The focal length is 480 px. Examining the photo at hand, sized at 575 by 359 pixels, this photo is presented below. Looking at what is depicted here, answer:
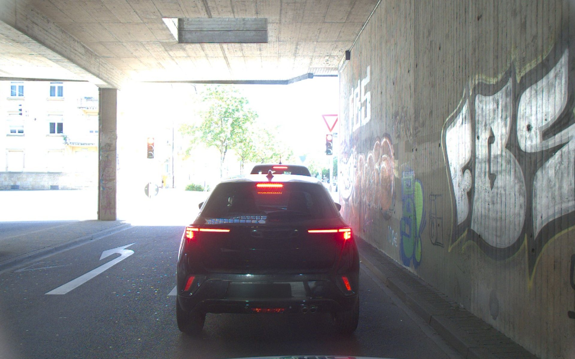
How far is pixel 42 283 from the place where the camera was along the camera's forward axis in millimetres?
6865

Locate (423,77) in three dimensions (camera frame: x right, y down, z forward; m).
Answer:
(1.93, -1.39, 7.12)

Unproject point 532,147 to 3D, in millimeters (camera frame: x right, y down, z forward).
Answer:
(2050, -234, 4135)

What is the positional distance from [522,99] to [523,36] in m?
0.53

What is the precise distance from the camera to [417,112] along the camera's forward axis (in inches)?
292

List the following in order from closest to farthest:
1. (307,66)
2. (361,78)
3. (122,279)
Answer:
(122,279) < (361,78) < (307,66)

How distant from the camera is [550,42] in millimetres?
3909

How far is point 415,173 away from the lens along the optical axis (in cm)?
754

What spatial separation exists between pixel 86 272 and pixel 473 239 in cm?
585

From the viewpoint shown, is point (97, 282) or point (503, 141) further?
point (97, 282)

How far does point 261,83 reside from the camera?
1760cm

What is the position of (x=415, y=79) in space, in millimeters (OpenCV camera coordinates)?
(1903, -1428, 7435)

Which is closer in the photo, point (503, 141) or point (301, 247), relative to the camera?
point (301, 247)

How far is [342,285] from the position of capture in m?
4.47

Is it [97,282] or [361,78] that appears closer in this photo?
[97,282]

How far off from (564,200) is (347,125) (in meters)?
10.8

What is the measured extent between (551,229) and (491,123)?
142cm

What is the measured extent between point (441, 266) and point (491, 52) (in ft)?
8.99

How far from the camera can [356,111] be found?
1269 centimetres

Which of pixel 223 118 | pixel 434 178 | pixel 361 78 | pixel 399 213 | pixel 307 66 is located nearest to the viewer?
pixel 434 178

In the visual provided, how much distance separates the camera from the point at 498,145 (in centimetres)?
477

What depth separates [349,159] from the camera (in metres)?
13.8

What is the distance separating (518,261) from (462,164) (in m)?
1.54
